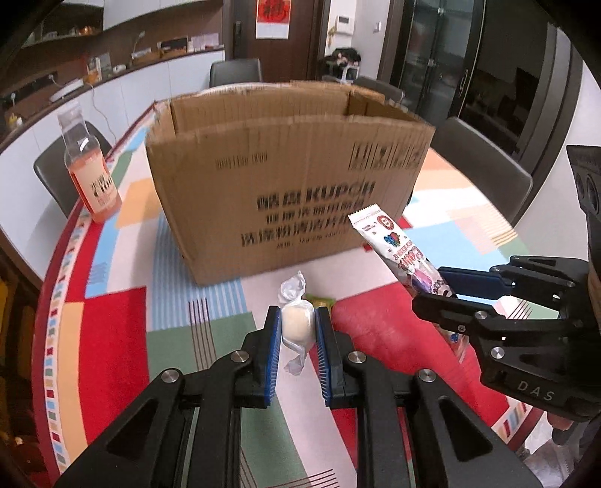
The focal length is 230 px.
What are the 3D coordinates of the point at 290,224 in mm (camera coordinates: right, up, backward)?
(-6, 25, -191)

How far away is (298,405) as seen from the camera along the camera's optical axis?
0.519ft

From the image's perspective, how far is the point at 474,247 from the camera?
0.29 metres

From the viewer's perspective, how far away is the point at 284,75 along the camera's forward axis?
190.3 centimetres

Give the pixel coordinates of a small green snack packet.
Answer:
(319,301)

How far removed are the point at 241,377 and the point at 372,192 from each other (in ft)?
0.59

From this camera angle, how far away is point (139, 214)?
281 millimetres

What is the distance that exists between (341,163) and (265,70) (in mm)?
2482

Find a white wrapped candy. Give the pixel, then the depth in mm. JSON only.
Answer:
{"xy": [296, 323], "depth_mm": 120}

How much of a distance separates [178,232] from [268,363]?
119 mm

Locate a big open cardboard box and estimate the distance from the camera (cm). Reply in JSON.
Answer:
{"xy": [285, 176], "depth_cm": 15.2}

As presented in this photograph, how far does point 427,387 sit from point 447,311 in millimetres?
67

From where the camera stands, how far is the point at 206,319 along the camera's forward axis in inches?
7.84

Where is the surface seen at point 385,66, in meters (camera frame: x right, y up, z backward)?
(0.730, 1.577, -1.341)

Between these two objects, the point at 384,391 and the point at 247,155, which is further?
the point at 247,155

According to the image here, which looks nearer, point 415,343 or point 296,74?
point 415,343

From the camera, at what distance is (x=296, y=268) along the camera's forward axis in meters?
0.24

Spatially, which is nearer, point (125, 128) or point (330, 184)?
point (330, 184)

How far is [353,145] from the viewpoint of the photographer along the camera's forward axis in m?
0.15

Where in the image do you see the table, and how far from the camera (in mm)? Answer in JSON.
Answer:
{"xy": [112, 322], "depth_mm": 179}

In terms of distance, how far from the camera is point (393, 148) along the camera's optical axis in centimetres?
16.2
